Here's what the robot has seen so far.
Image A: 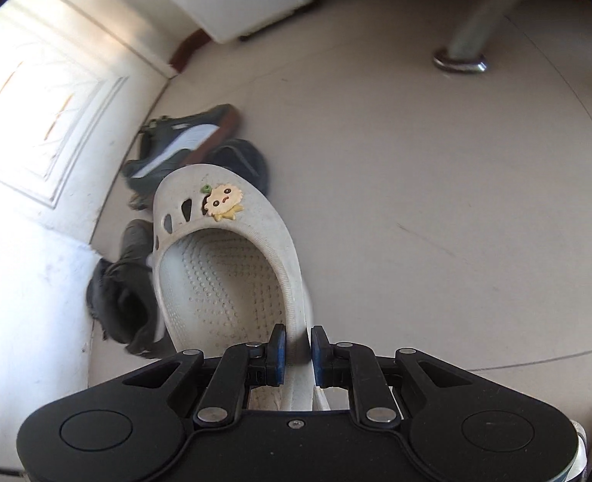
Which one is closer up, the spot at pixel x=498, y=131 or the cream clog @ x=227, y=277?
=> cream clog @ x=227, y=277
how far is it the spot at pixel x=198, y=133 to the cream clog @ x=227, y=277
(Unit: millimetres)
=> 383
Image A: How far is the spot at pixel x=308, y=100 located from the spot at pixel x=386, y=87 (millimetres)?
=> 142
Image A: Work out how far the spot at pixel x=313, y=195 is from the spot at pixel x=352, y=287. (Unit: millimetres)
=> 138
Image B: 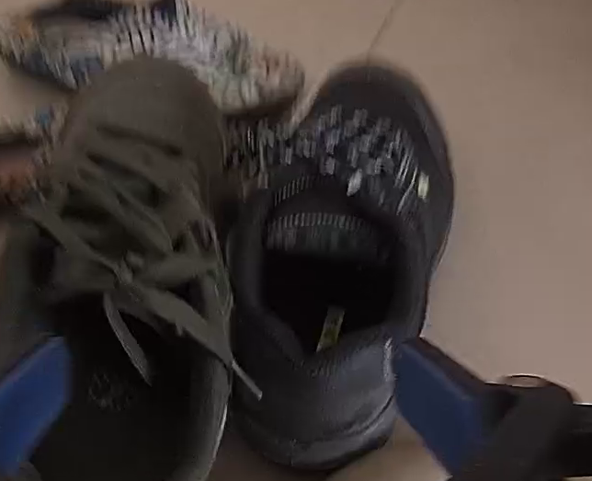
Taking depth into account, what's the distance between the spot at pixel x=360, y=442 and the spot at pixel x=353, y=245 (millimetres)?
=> 79
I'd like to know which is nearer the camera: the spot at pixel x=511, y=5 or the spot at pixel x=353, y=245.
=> spot at pixel x=353, y=245
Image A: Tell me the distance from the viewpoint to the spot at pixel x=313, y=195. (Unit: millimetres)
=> 375
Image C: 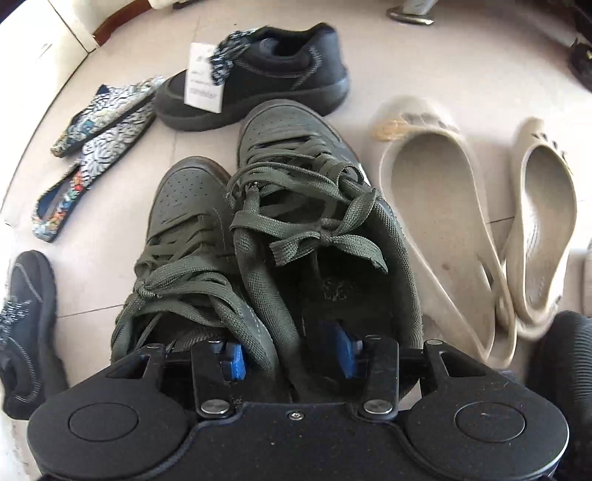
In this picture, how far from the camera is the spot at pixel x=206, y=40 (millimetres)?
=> 424
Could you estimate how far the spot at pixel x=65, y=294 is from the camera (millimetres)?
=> 285
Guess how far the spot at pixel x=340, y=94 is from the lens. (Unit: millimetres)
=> 282
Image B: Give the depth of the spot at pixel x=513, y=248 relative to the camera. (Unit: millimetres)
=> 371
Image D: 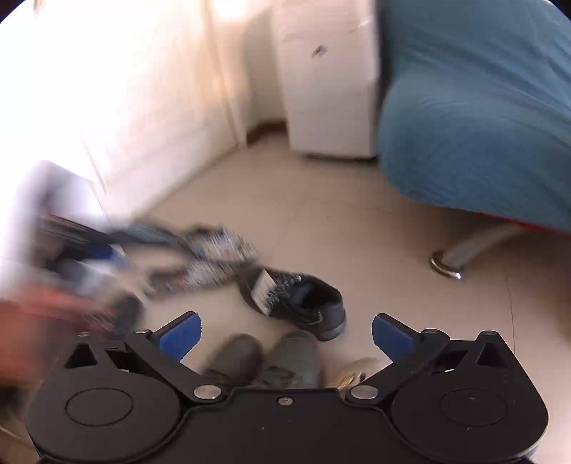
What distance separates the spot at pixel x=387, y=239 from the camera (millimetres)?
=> 645
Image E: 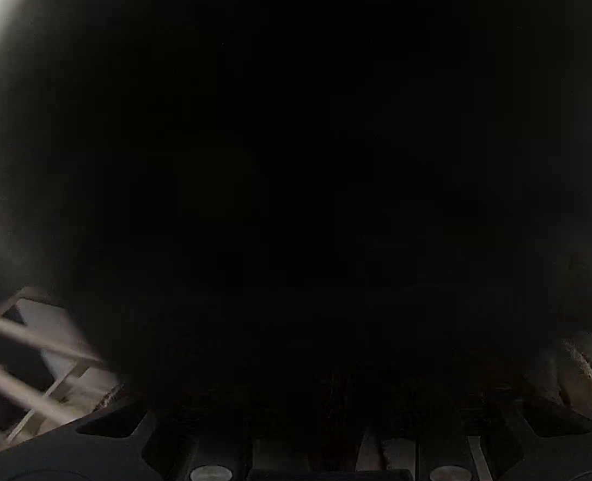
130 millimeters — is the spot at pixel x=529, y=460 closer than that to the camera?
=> Yes.
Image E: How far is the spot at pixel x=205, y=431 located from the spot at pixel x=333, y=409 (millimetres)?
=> 28
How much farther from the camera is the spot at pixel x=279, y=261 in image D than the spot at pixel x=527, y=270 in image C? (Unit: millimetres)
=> 434
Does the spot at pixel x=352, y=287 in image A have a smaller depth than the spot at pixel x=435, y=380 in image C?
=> No.
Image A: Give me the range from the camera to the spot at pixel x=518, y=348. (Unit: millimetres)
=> 189
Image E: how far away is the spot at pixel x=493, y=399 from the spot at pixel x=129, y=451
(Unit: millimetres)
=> 72
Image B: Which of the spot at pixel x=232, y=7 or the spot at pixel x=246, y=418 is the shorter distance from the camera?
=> spot at pixel x=246, y=418
